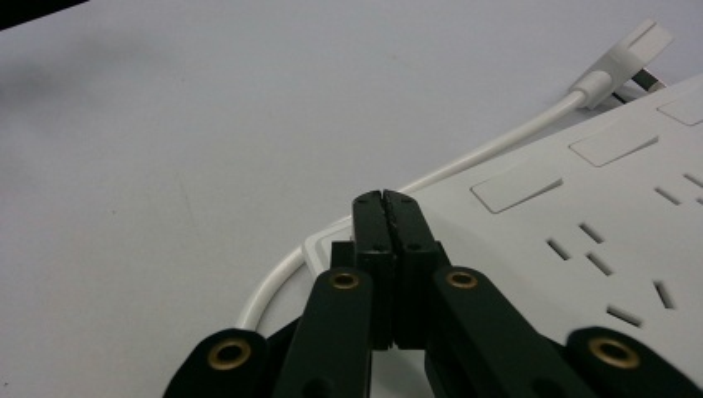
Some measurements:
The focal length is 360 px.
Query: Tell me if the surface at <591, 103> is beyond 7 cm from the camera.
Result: yes
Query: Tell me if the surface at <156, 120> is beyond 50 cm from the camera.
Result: no
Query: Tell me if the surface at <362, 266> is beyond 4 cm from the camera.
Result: yes
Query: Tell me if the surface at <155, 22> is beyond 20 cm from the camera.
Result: yes
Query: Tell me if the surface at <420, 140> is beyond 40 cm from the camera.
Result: no
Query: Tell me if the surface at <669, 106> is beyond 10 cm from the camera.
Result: yes
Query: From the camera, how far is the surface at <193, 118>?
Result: 22.6 cm
